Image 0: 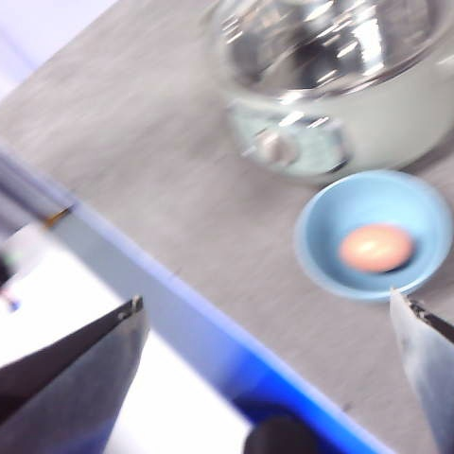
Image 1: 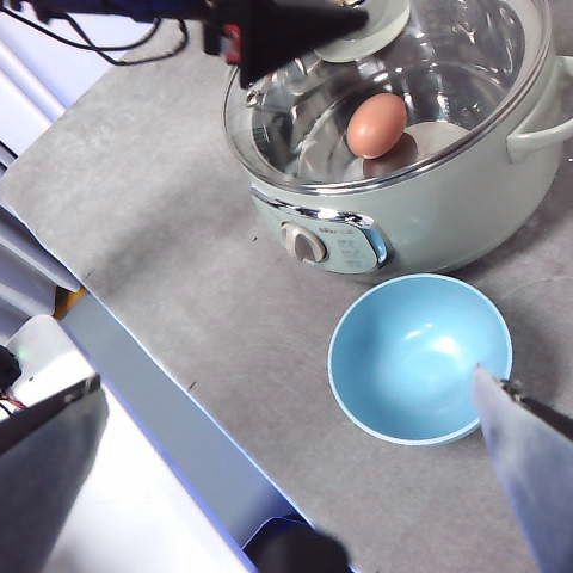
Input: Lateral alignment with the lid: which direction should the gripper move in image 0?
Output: Right
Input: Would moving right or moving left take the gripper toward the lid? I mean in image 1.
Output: Right
